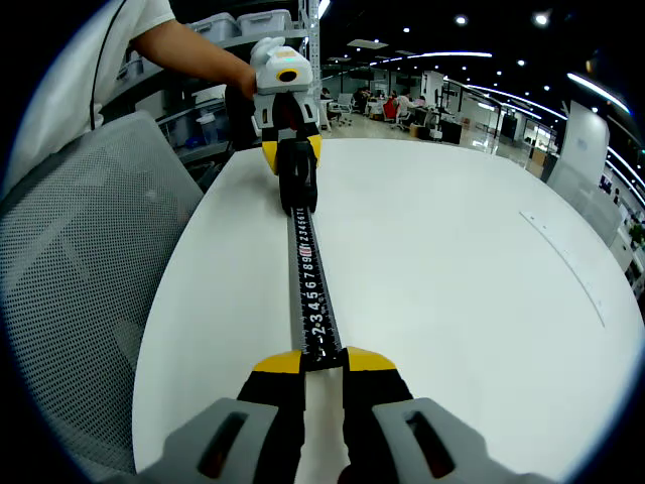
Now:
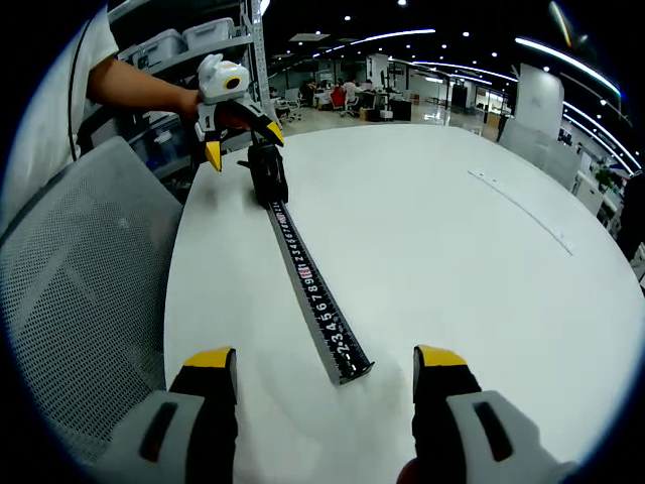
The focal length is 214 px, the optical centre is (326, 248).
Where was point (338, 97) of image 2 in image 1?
[390, 109]
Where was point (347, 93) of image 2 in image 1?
[399, 106]
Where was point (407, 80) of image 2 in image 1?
[460, 102]
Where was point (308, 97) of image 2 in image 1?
[361, 104]
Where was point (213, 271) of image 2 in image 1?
[211, 274]
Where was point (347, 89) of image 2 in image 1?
[400, 102]
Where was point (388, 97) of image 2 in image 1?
[440, 117]
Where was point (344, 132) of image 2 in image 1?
[391, 143]
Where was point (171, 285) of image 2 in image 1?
[166, 278]
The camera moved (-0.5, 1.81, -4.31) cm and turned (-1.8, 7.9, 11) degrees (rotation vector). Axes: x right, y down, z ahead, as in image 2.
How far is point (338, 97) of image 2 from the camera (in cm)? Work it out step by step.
Match in image 1: (390, 109)
Lens distortion: too large to triangulate
Depth ≈ 427.7 cm
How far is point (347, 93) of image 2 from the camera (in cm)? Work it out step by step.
Match in image 1: (399, 106)
Lens distortion: too large to triangulate
Depth ≈ 397.7 cm
